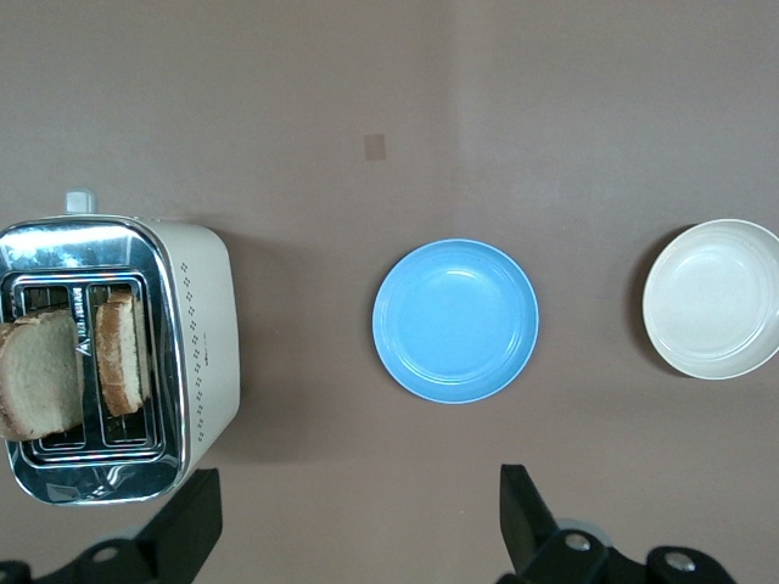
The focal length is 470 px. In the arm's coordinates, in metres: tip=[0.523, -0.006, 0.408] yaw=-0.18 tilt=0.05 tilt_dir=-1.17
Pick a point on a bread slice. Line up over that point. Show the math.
Bread slice: pixel (41, 374)
Where the gripper would land: (375, 307)
Gap right in the image ≈ -0.269 m
Gap up in the image ≈ -0.022 m
Image right, in the arm's axes = (cos(yaw), sin(yaw)) = (cos(-0.18), sin(-0.18)) = (0.984, -0.179)
Image up, in the arm's axes = (-sin(yaw), cos(yaw)) = (0.179, 0.984)
Move = gap right × image right + gap up × image up = -0.269 × (0.984, -0.179) + (-0.022) × (0.179, 0.984) = (-0.269, 0.027) m
New position = tip + move = (0.523, -0.006) + (-0.269, 0.027) = (0.254, 0.021) m
Distance to move = √((-0.269)² + 0.027²) = 0.270 m
Lined up before the move (within 0.02 m)? 0.270 ≥ 0.02, so no
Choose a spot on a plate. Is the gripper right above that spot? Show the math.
Plate: pixel (455, 309)
Where the gripper would land: (375, 307)
Gap right in the image ≈ 0.097 m
Gap up in the image ≈ -0.008 m
Image right, in the arm's axes = (cos(yaw), sin(yaw)) = (cos(-0.18), sin(-0.18)) = (0.984, -0.179)
Image up, in the arm's axes = (-sin(yaw), cos(yaw)) = (0.179, 0.984)
Move = gap right × image right + gap up × image up = 0.097 × (0.984, -0.179) + (-0.008) × (0.179, 0.984) = (0.094, -0.025) m
New position = tip + move = (0.523, -0.006) + (0.094, -0.025) = (0.617, -0.031) m
Distance to move = √(0.094² + (-0.025)²) = 0.097 m
Lined up (within 0.02 m)? 0.097 ≥ 0.02, so no
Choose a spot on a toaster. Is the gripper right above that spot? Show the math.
Toaster: pixel (79, 256)
Where the gripper would land: (375, 307)
Gap right in the image ≈ -0.237 m
Gap up in the image ≈ 0.073 m
Image right, in the arm's axes = (cos(yaw), sin(yaw)) = (cos(-0.18), sin(-0.18)) = (0.984, -0.179)
Image up, in the arm's axes = (-sin(yaw), cos(yaw)) = (0.179, 0.984)
Move = gap right × image right + gap up × image up = -0.237 × (0.984, -0.179) + 0.073 × (0.179, 0.984) = (-0.220, 0.114) m
New position = tip + move = (0.523, -0.006) + (-0.220, 0.114) = (0.303, 0.108) m
Distance to move = √((-0.220)² + 0.114²) = 0.248 m
Lined up (within 0.02 m)? 0.248 ≥ 0.02, so no
